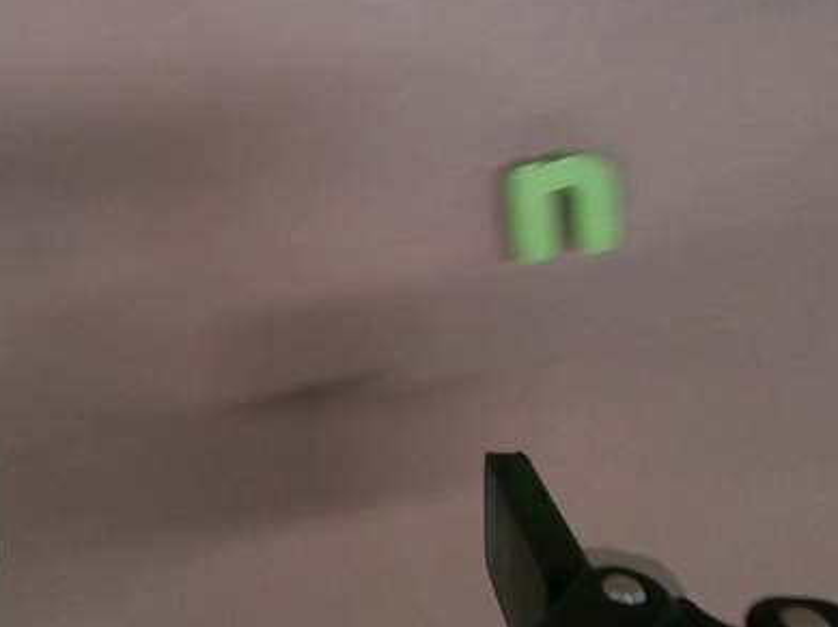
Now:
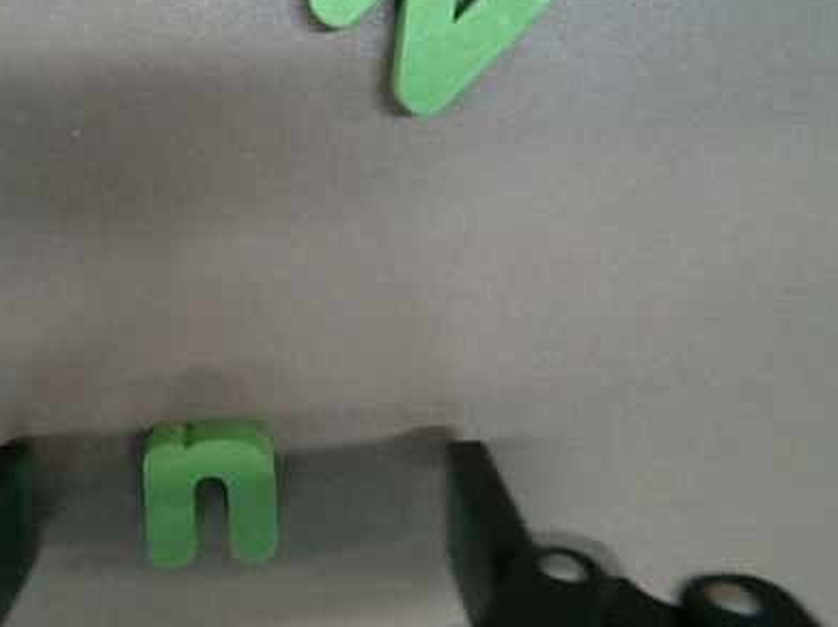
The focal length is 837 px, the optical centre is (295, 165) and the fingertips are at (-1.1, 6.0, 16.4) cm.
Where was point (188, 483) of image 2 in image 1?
[548, 192]
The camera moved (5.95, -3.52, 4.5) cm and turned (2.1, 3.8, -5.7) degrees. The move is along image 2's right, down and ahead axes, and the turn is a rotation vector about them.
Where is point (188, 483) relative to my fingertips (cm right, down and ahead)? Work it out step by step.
In image 1: (548, 192)
Lens distortion: small
Without the rotation = (548, 192) rotated by (-2.1, -3.8, 5.7) degrees = (484, 244)
Parallax in x = 484 - 188 = 296 px
Pixels from centre = 484 - 295 = 189 px
Depth = (focal length · move right - pixels from centre · move ahead) / parallax = (837 · 5.95 - 189 · 4.5) / 296 = (4980.15 - 850.5) / 296 = 4129.65 / 296 = 14.0 cm
Right of the camera = (x - centre x) · depth / focal length = (188 - 295) · 14.0 / 837 = -1.8 cm
Down from the camera = (y - centre y) · depth / focal length = (483 - 165) · 14.0 / 837 = 5.3 cm
Offset = (right, down, depth) - fingertips = (-1.8, 5.3, 14.0) - (-1.1, 6.0, 16.4) = (-0.7, -0.7, -2.4) cm
Between the fingers? yes
